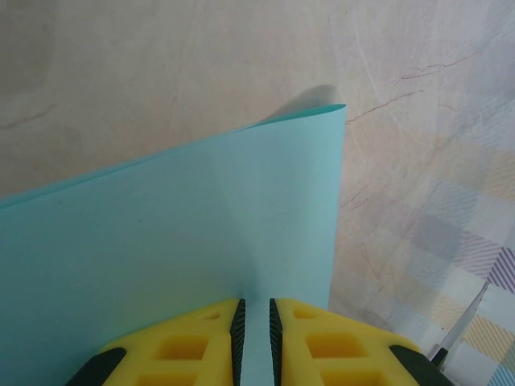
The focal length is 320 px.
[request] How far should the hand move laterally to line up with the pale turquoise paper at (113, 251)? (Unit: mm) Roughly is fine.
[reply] 27 millimeters to the left
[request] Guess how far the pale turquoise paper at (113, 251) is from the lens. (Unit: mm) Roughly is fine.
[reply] about 59 millimeters
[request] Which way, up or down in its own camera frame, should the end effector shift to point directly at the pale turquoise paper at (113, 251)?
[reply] up
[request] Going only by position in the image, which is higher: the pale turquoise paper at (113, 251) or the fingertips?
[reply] the pale turquoise paper at (113, 251)
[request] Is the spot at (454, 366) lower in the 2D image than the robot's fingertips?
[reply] yes
